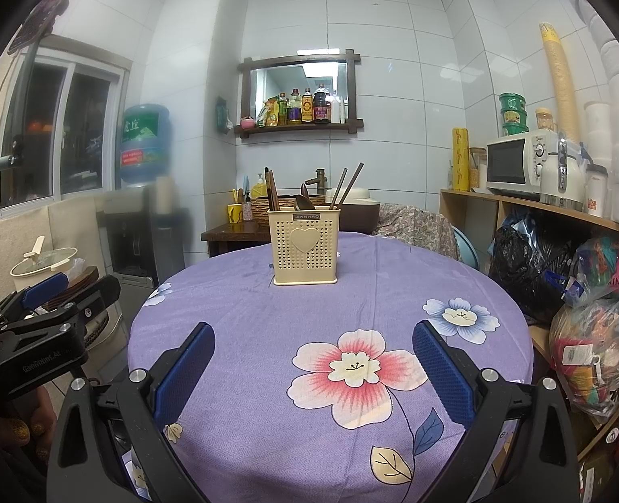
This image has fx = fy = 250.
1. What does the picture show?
A table with a purple flowered cloth and a utensil basket in a white-tiled room, seen past robot grippers.
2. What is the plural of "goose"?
Geese
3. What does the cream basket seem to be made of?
Plastic
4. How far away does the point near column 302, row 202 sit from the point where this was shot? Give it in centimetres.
Depth: 50.4 centimetres.
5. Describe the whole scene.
A round table with a purple floral cloth stands in a tiled room, with a cream basket of utensils on it. Behind it are a mirror with bottles on its ledge and a sink area, with a water dispenser to the left and a shelf holding a white microwave to the right. Black robotic grippers with blue pads reach in from the bottom and left.
